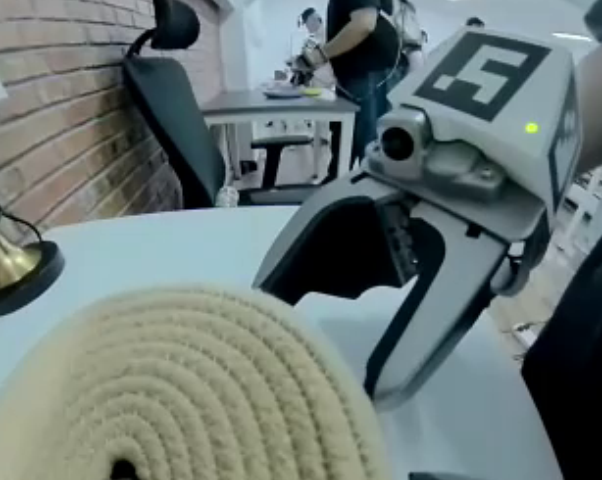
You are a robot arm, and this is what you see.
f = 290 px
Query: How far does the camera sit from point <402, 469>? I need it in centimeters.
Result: 14.8 cm
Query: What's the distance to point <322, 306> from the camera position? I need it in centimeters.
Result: 28.1 cm
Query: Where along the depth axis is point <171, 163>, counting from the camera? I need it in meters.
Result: 0.809 m
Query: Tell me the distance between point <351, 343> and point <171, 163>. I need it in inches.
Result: 29.8 in
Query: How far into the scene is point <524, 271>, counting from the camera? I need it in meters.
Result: 0.141 m
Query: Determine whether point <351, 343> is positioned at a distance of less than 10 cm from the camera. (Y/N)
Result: N
